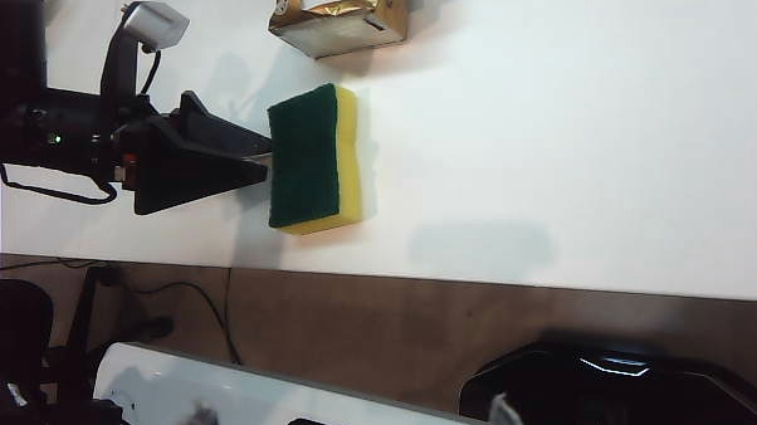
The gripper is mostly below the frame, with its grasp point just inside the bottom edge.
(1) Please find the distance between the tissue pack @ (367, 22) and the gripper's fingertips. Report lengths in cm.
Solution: 34.7 cm.
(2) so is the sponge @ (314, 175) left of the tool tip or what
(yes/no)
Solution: Yes.
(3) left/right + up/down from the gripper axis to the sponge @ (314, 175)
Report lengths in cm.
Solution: Left by 6.8 cm / down by 13.2 cm.
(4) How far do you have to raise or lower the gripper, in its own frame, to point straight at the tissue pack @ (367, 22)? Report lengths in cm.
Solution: Down by 3.1 cm.
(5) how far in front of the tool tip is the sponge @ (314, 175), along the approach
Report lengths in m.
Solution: 0.302 m.
